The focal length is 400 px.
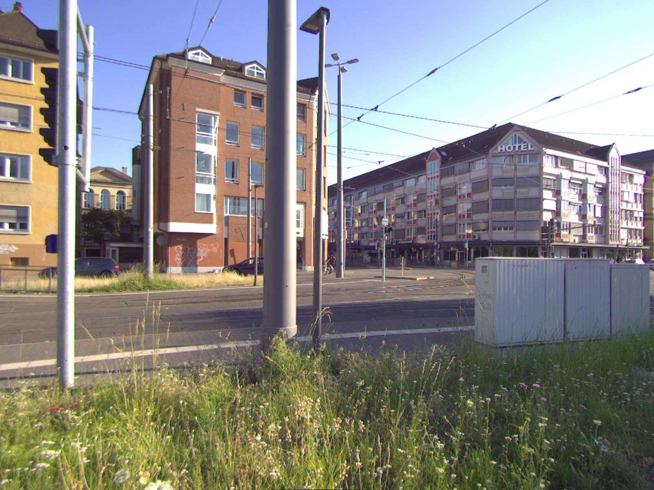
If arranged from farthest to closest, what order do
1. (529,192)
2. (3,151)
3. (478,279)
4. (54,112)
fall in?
(529,192) → (3,151) → (478,279) → (54,112)

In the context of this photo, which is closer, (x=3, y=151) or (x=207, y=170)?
(x=3, y=151)

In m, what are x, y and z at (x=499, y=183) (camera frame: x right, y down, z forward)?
(24.84, -8.52, 58.35)

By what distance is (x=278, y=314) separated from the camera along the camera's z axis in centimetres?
908

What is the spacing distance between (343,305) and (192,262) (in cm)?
2604

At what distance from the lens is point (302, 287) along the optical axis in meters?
16.5

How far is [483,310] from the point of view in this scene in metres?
5.13

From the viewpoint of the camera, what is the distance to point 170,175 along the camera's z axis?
32.4m

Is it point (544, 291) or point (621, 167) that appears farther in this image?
point (621, 167)

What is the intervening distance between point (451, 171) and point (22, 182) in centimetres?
5636

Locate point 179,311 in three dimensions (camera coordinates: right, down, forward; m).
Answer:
(-3.52, 1.53, 9.55)

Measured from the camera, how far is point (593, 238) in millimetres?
64481

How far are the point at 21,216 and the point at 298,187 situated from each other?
72.4ft

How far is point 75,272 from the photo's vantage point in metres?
22.8

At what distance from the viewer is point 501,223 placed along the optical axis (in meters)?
58.0

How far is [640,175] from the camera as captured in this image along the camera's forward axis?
246ft

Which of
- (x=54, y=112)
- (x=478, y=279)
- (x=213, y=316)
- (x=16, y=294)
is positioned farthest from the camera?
(x=16, y=294)

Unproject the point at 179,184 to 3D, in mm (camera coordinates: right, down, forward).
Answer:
(-12076, -4749, 32716)

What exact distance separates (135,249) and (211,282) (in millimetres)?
30061

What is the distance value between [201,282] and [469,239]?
5005cm

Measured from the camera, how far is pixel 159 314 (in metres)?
9.02

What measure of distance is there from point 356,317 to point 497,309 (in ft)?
13.0

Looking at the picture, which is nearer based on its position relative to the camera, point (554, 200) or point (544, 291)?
point (544, 291)
